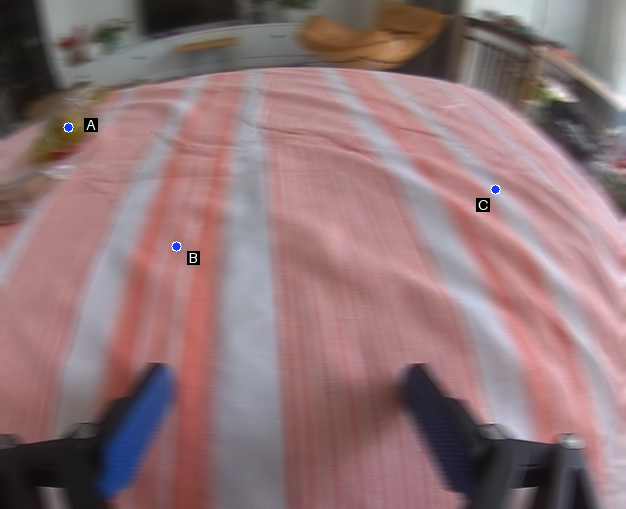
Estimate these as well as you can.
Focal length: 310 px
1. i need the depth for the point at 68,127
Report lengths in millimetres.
202 mm
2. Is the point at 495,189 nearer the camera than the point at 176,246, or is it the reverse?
the point at 176,246
